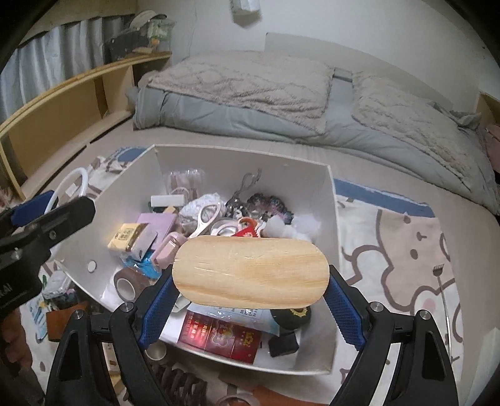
the white open box at (243, 152) → the oval wooden block at (250, 269) length (millimeters) = 222
greater camera distance (the oval wooden block at (250, 269), the white open box at (243, 152)) = white open box
the oval wooden block at (250, 269)_width (millimeters) = 39
